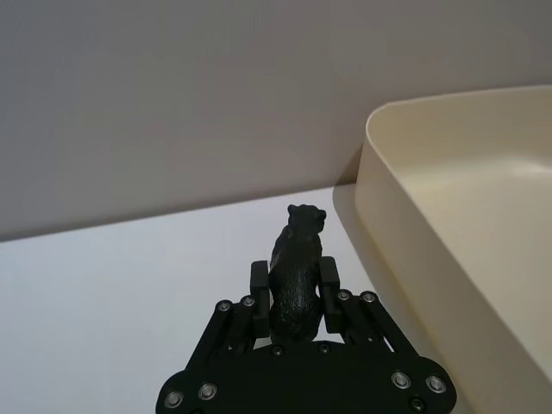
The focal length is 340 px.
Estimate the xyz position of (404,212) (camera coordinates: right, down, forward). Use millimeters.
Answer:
(84, 3, 220)

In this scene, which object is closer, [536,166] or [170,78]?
[170,78]

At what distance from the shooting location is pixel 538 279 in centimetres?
26.7

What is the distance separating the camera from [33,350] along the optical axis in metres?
0.216

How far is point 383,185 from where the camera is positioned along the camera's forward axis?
0.798 ft

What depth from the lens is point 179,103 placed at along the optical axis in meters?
0.226

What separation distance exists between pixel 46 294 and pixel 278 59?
0.753 feet

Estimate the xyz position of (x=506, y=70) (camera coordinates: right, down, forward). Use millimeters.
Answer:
(189, -113, 274)

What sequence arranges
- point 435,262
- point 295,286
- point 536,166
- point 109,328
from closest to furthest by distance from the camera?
1. point 295,286
2. point 435,262
3. point 109,328
4. point 536,166

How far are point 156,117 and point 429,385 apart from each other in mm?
215

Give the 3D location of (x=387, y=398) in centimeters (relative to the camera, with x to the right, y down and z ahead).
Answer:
(3.5, 5.8, 10.4)

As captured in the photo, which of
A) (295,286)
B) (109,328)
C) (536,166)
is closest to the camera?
(295,286)

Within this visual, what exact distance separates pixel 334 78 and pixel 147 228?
190mm

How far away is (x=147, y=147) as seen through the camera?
9.75 inches

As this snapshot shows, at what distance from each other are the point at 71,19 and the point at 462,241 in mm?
313

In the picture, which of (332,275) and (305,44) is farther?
(305,44)

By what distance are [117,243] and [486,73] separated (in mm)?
328

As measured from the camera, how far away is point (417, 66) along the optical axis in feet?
0.816

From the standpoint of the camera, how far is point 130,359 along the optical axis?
0.215 meters

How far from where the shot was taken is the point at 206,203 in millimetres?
311

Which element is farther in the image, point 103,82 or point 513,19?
point 513,19

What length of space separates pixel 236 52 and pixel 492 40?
7.59 inches

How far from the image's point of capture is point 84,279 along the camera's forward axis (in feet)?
0.817
